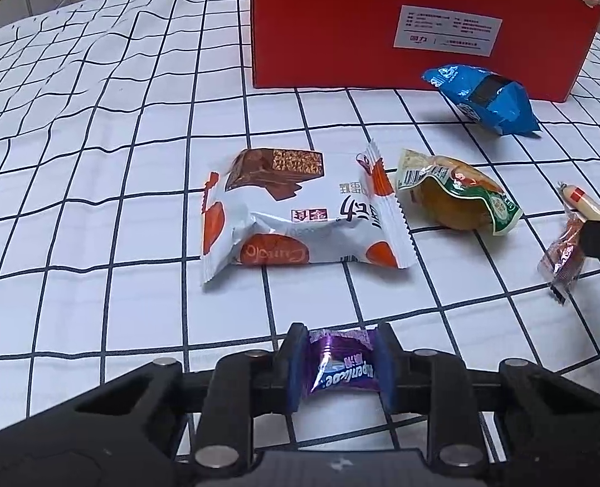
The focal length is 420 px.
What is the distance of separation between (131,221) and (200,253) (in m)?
0.04

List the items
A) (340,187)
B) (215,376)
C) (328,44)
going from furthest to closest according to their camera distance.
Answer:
1. (328,44)
2. (340,187)
3. (215,376)

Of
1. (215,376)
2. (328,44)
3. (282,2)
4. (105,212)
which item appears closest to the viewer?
(215,376)

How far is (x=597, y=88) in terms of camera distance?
1.101 ft

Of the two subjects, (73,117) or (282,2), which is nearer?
(282,2)

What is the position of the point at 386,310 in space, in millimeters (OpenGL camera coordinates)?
(37, -29, -177)

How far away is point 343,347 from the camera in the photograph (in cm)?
13.8

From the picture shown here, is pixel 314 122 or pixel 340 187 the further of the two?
pixel 314 122

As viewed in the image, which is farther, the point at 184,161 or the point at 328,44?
the point at 328,44

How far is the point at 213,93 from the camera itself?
0.930 ft

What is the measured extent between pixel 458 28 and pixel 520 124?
81 mm

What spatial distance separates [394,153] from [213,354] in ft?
0.52

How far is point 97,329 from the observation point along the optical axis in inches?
6.52

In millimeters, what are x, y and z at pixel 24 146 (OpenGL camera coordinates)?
(-201, 68, -248)

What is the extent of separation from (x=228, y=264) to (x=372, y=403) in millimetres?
89

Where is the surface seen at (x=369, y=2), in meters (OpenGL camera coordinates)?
(0.042, 0.155, -0.233)

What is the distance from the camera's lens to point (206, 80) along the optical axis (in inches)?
11.59

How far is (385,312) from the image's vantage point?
0.18m

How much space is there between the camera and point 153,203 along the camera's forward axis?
0.21 meters

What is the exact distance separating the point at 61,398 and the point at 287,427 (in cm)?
9.4

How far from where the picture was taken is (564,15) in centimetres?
23.0

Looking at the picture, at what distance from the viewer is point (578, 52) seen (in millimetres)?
257

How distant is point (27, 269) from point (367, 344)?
17.2 centimetres
